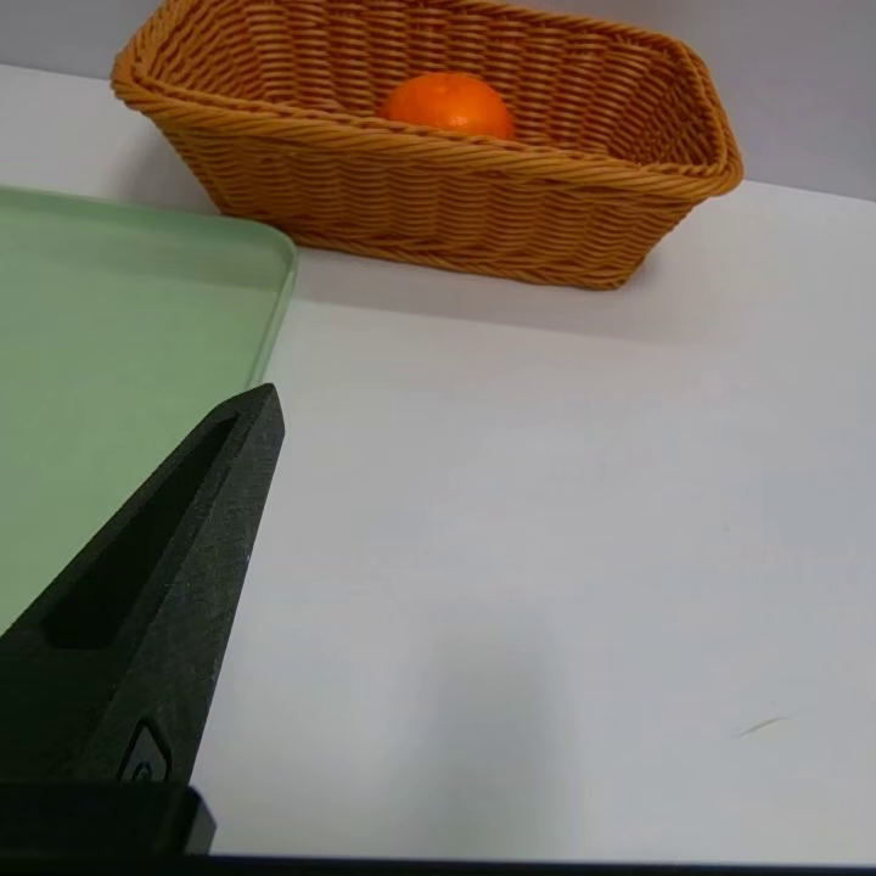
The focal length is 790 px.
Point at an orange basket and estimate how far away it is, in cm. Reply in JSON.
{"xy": [259, 77], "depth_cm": 48.2}
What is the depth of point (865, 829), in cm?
25.5
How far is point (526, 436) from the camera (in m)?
0.353
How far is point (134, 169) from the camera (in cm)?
45.1
